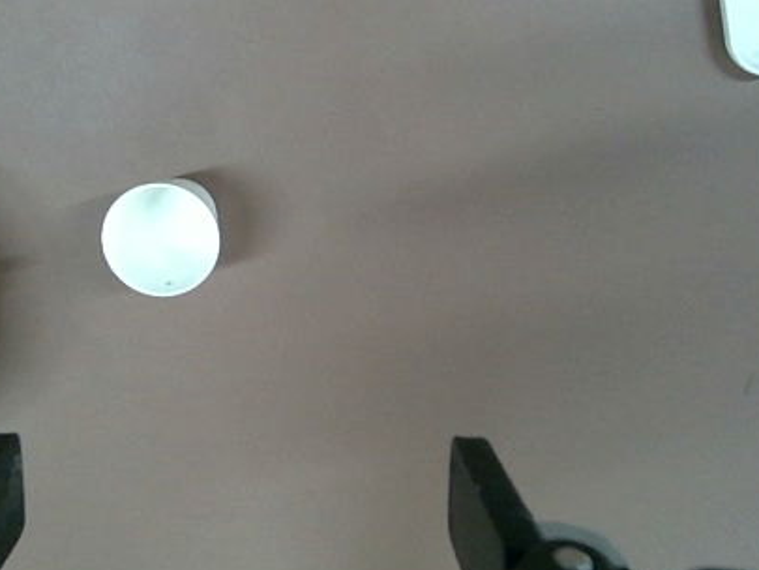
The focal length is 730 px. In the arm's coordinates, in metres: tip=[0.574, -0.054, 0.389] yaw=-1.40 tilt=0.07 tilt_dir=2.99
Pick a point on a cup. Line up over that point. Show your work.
Cup: pixel (160, 235)
Where the gripper would land: (279, 203)
Offset right in the image ≈ -0.081 m
Offset up in the image ≈ -0.012 m
Image right, in the arm's axes = (cos(yaw), sin(yaw)) = (cos(-1.40), sin(-1.40)) = (0.170, -0.985)
Image up, in the arm's axes = (-sin(yaw), cos(yaw)) = (0.985, 0.170)
Move = offset right · image right + offset up · image up = -0.081 · (0.170, -0.985) + (-0.012) · (0.985, 0.170) = (-0.026, 0.078) m
Goal = tip + move = (0.574, -0.054) + (-0.026, 0.078) = (0.548, 0.024) m
Length of the move = √((-0.026)² + 0.078²) = 0.082 m
Already lined up (within 0.02 m)? 0.082 ≥ 0.02, so no
